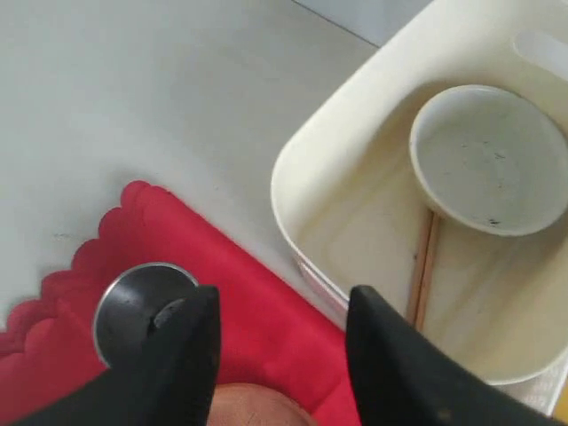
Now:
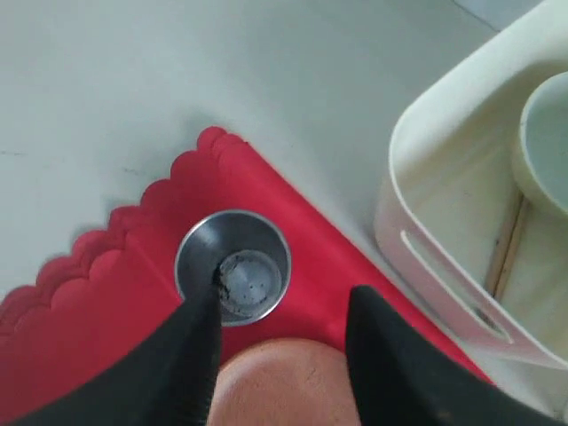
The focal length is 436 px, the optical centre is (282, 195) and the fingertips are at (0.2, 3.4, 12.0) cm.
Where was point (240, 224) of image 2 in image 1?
[160, 276]
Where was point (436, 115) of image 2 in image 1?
[324, 148]
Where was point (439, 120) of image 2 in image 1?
[331, 150]
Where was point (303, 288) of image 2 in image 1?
[235, 330]
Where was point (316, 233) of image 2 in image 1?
[243, 273]
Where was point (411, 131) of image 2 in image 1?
[300, 166]
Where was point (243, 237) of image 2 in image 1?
[168, 289]
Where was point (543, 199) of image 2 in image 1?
[442, 211]
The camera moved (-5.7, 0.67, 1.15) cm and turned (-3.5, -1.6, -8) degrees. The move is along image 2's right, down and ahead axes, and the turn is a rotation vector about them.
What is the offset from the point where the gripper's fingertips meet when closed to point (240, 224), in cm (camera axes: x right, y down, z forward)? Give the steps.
Same point in image 1: (160, 276)
Lens distortion: small
Without the rotation = (160, 276) rotated by (3.5, 1.6, 8) degrees = (166, 232)
Parallax in x = 166 - 240 = -74 px
Pixels from centre = 166 - 282 = -116 px
Depth = (focal length * move right - pixels from centre * move ahead) / parallax = (436 * (-5.7) - (-116) * 1.15) / (-74) = (-2485.2 - (-133.4)) / (-74) = -2351.8 / (-74) = 31.8 cm
Right of the camera = (x - centre x) * depth / focal length = (240 - 282) * 31.8 / 436 = -3.1 cm
Down from the camera = (y - centre y) * depth / focal length = (224 - 195) * 31.8 / 436 = 2.1 cm
Offset = (right, down, depth) - fingertips = (-3.1, 2.1, 31.8) - (0.2, 3.4, 12.0) = (-3.3, -1.3, 19.8) cm
Is that point where the fingertips would close? no
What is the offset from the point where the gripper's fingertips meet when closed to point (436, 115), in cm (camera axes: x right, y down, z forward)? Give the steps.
Same point in image 1: (324, 148)
Lens distortion: small
Without the rotation = (324, 148) rotated by (3.5, 1.6, 8) degrees = (345, 128)
Parallax in x = 345 - 436 = -91 px
Pixels from centre = 345 - 282 = 63 px
Depth = (focal length * move right - pixels from centre * move ahead) / parallax = (436 * (-5.7) - 63 * 1.15) / (-91) = (-2485.2 - 72.45) / (-91) = -2557.65 / (-91) = 28.1 cm
Right of the camera = (x - centre x) * depth / focal length = (436 - 282) * 28.1 / 436 = 9.9 cm
Down from the camera = (y - centre y) * depth / focal length = (115 - 195) * 28.1 / 436 = -5.2 cm
Offset = (right, down, depth) - fingertips = (9.9, -5.2, 28.1) - (0.2, 3.4, 12.0) = (9.7, -8.6, 16.1) cm
Is that point where the fingertips would close? no
